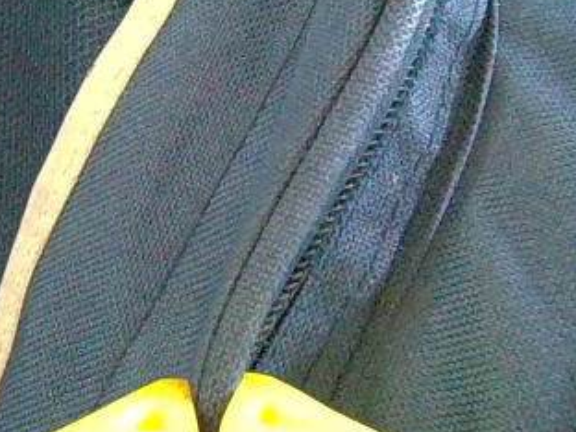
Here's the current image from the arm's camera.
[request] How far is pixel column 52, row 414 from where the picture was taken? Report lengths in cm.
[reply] 11.3
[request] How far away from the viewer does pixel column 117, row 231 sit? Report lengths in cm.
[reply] 11.6
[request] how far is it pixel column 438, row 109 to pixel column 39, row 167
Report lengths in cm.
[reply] 7.0
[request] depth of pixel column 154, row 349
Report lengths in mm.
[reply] 105
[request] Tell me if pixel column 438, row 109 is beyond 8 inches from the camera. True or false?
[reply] false
